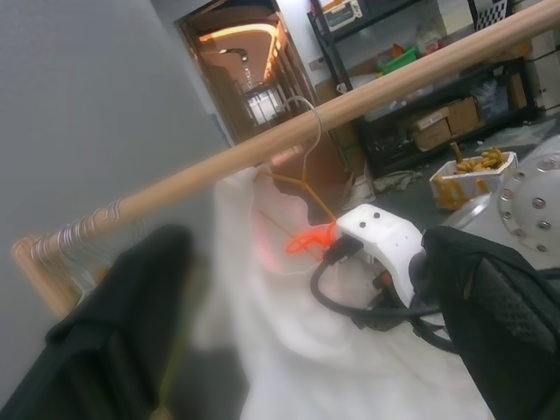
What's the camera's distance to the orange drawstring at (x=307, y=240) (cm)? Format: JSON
{"estimate_cm": 38.0}
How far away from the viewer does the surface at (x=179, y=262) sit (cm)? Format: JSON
{"estimate_cm": 9.0}
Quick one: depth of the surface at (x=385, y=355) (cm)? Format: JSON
{"estimate_cm": 30.2}
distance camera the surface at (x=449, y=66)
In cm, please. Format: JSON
{"estimate_cm": 25.4}
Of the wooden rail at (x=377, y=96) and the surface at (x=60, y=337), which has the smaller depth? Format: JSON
{"estimate": "surface at (x=60, y=337)"}
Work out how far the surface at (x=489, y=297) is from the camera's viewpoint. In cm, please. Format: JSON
{"estimate_cm": 7.0}
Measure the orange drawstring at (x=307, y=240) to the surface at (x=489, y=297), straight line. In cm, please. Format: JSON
{"estimate_cm": 31.1}
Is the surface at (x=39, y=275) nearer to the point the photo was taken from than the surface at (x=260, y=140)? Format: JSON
{"estimate": false}
